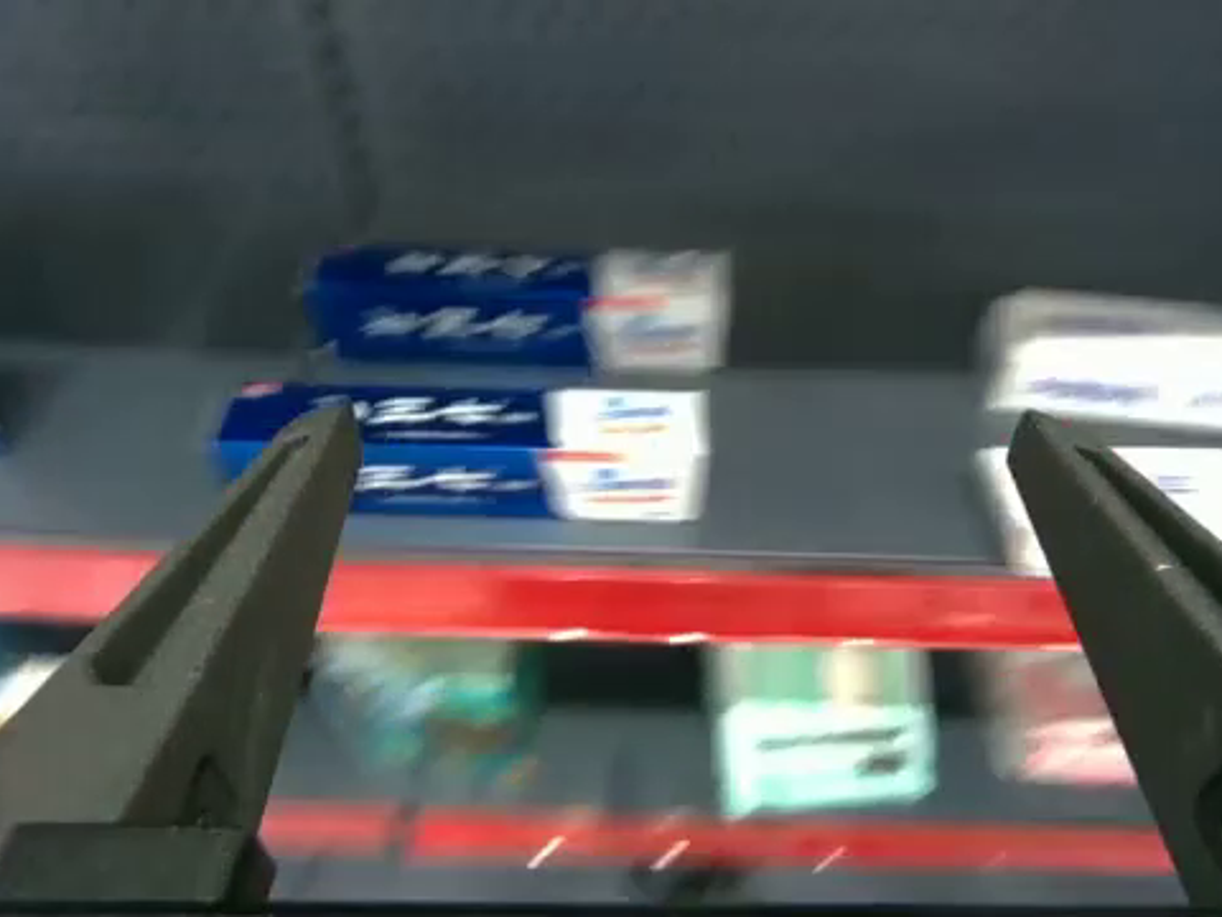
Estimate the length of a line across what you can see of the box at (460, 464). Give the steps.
True size ≈ 6.2 cm
Opposite edges: (459, 512), (462, 388)
Size in the image = √((462 - 459)² + (512 - 388)²) = 124 px
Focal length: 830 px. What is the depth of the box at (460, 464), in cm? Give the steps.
Depth = focal length · true size / size in the image = 830 · 6.2 / 124 = 41.5 cm
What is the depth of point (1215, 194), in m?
0.58
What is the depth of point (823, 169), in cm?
56.1
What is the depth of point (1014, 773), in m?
0.76
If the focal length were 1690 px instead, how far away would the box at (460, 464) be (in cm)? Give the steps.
Depth = focal length · true size / size in the image = 1690 · 6.2 / 124 = 84.5 cm
